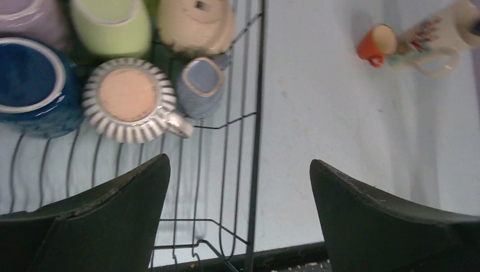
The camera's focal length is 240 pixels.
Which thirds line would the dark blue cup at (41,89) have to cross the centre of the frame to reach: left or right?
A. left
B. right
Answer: B. right
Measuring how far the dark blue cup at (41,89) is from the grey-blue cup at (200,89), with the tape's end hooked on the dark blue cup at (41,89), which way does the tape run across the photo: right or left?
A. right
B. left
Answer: A. right
